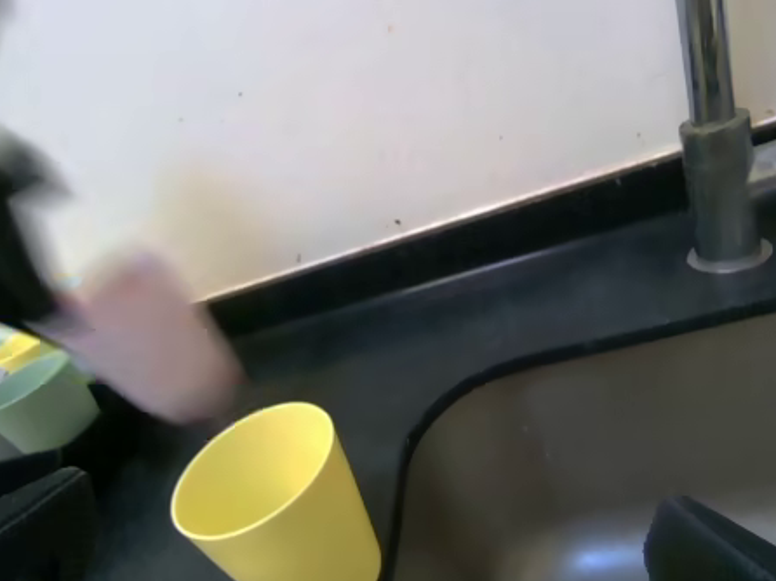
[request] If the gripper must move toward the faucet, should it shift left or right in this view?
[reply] right
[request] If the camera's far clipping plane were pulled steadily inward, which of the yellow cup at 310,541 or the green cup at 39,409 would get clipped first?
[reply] the green cup
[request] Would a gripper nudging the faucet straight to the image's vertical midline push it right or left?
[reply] left
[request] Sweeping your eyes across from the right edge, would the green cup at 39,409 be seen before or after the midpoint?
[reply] after
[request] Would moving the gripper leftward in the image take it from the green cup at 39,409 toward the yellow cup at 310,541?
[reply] no
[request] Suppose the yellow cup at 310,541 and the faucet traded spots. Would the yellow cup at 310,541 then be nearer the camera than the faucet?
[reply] no
